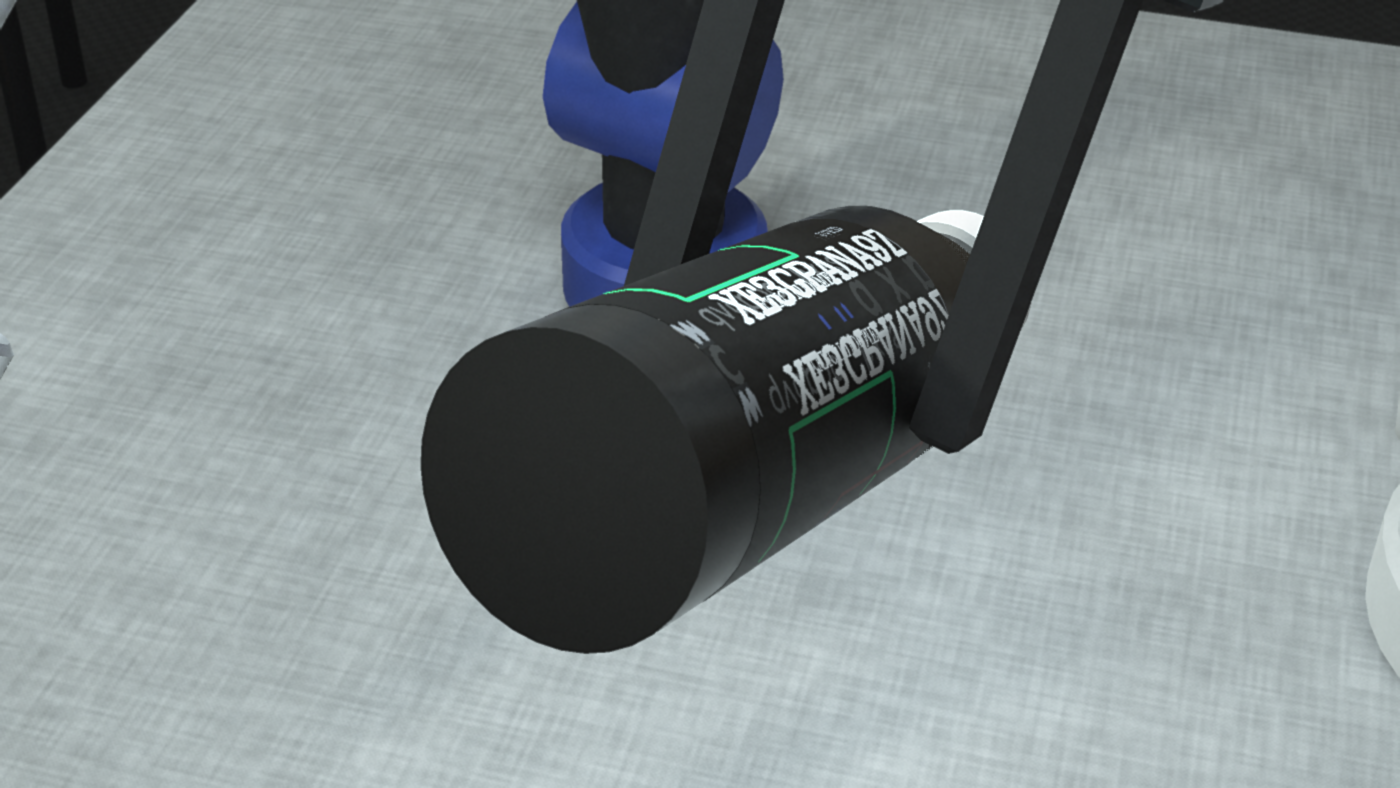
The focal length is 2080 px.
Distance of the bottle at [687, 422] from camera < 51 cm?
yes
Please report the distance between the lens and the spot at pixel [1308, 209]. I need it in cm.
89
Distance from camera: which is greater, the spot at pixel [581, 153] or the spot at pixel [343, 783]?
spot at pixel [581, 153]
distance from the spot at pixel [590, 55] to the bottle at [687, 422]? I need it in cm.
50
Checking: how far is the spot at pixel [343, 783] from the spot at pixel [1308, 209]? I need it in cm.
49
